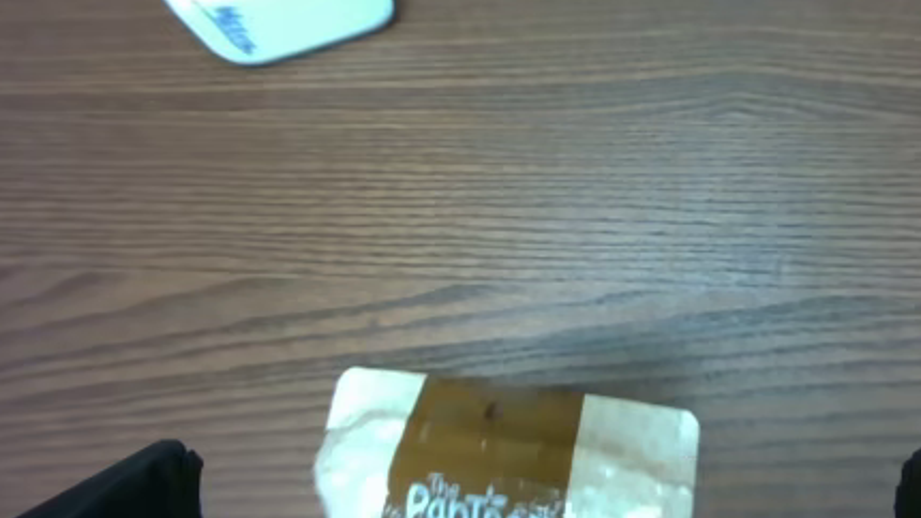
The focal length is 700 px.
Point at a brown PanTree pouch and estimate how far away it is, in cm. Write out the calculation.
Position in the image: (508, 493)
Edges: (320, 491), (692, 491)
Apparent size = 692 - 320 = 372 px
Actual size ~ 14.6 cm
Depth = focal length * actual size / apparent size = 700 * 14.6 / 372 = 27.5 cm
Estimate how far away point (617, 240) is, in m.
0.307
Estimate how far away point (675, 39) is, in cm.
32.4
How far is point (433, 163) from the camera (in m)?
0.324
